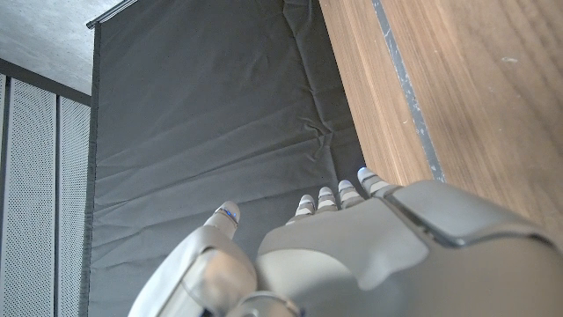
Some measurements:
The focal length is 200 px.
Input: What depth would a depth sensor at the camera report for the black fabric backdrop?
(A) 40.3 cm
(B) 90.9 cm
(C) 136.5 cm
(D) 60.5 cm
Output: (D) 60.5 cm
